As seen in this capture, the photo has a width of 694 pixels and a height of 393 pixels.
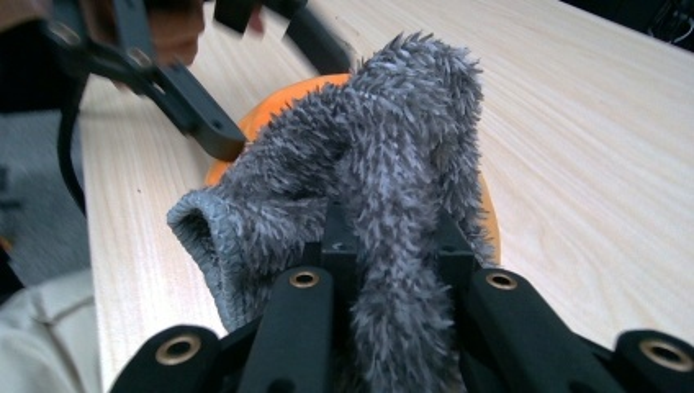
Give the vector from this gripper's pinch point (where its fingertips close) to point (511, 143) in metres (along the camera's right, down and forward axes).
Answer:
(0.122, -0.049, 0.169)

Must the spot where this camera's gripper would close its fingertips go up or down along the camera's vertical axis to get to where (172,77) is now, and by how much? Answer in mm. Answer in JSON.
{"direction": "up", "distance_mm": 50}

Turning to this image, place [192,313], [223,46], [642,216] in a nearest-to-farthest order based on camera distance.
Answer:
[192,313], [642,216], [223,46]

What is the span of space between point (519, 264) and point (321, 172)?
161 millimetres

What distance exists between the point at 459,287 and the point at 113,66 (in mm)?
140

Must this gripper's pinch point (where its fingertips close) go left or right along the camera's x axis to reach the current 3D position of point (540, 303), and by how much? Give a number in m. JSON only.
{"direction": "right", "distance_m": 0.026}

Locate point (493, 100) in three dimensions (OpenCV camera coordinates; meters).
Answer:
(0.133, -0.087, 0.322)

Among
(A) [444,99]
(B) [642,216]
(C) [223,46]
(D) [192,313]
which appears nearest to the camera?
(A) [444,99]

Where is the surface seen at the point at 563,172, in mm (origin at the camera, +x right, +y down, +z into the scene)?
(160, -17, 260)

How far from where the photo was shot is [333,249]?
0.07m

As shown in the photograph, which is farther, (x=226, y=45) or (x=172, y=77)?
(x=226, y=45)

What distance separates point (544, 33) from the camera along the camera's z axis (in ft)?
1.39

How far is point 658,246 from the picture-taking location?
8.57 inches

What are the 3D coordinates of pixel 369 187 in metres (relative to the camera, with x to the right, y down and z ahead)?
(0.005, -0.002, 0.082)

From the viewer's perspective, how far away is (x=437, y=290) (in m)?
0.07

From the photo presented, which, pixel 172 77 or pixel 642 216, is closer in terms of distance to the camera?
pixel 172 77

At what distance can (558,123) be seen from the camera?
30.1 cm

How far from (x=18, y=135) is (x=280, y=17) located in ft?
5.45

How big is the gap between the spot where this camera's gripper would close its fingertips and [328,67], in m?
0.10

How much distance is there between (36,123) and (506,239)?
5.786 feet

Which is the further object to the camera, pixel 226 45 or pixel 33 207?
pixel 33 207

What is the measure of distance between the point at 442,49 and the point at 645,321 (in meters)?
0.19

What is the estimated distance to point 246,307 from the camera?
0.09 m

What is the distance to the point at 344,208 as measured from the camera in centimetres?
8.8

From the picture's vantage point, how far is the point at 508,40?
16.13 inches

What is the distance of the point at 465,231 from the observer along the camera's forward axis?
98 millimetres

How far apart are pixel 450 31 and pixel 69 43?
1.299 ft
